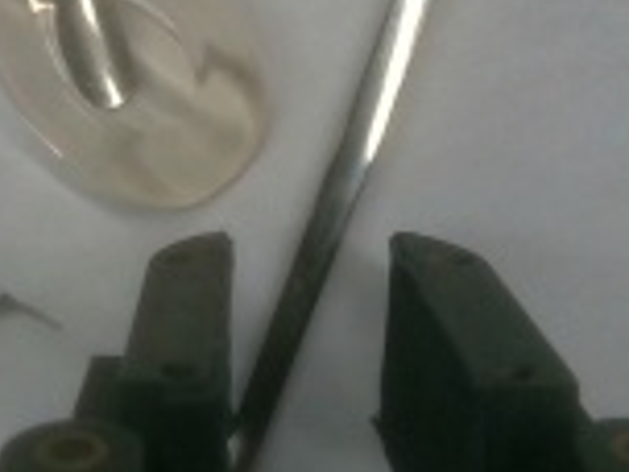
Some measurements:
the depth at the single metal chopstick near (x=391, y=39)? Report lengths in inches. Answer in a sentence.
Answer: The camera is separated from the single metal chopstick near (x=391, y=39) by 4.7 in.
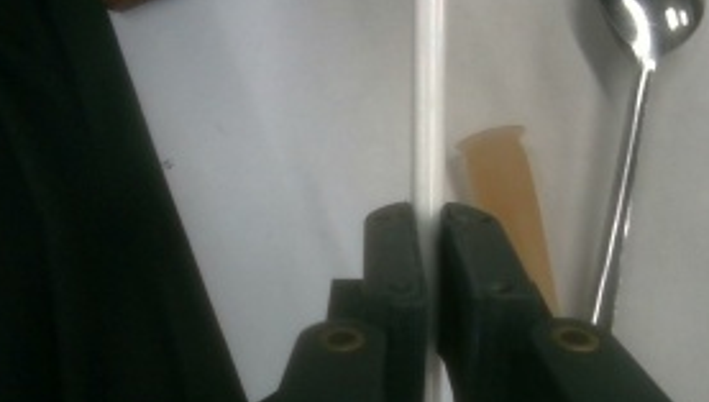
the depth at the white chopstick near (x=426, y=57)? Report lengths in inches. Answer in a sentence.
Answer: The camera is separated from the white chopstick near (x=426, y=57) by 3.4 in.
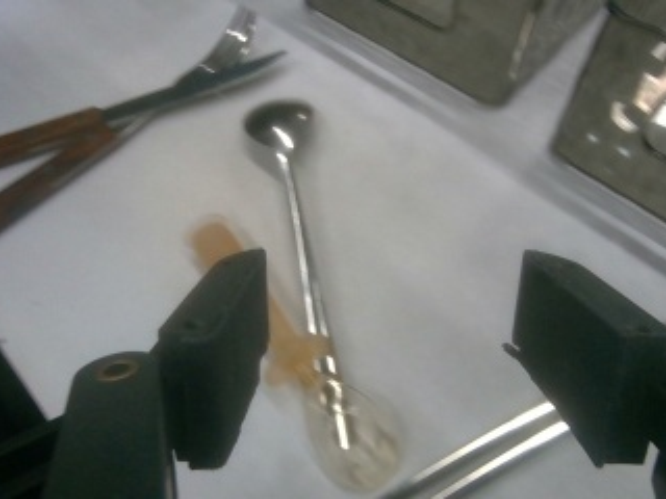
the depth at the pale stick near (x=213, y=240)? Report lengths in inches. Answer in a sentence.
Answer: The camera is separated from the pale stick near (x=213, y=240) by 7.9 in.
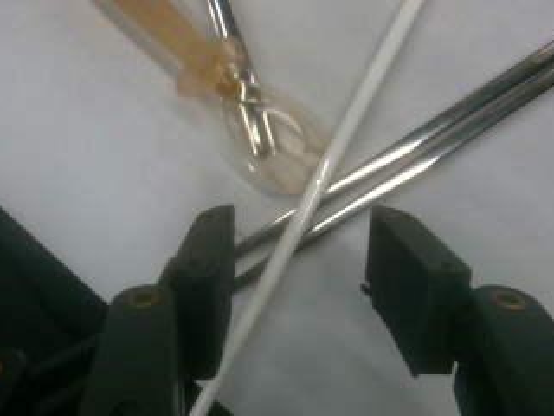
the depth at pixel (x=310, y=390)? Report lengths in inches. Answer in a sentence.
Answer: The camera is separated from pixel (x=310, y=390) by 4.8 in.
